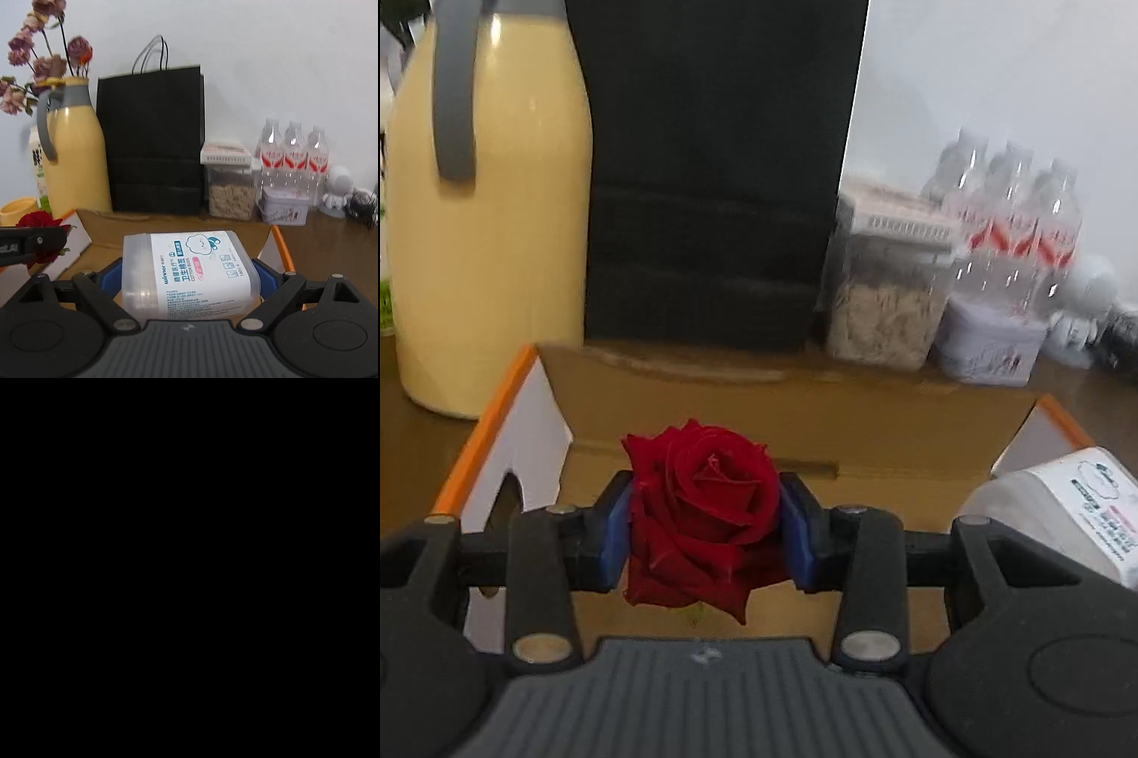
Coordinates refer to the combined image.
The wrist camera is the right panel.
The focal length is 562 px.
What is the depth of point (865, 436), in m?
0.335
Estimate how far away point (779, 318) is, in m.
0.479
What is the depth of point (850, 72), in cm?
38.6
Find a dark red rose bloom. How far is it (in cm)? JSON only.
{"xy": [701, 507], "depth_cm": 12.6}
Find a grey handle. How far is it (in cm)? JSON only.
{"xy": [454, 83], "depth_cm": 22.7}
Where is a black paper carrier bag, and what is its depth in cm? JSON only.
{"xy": [712, 160], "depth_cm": 42.8}
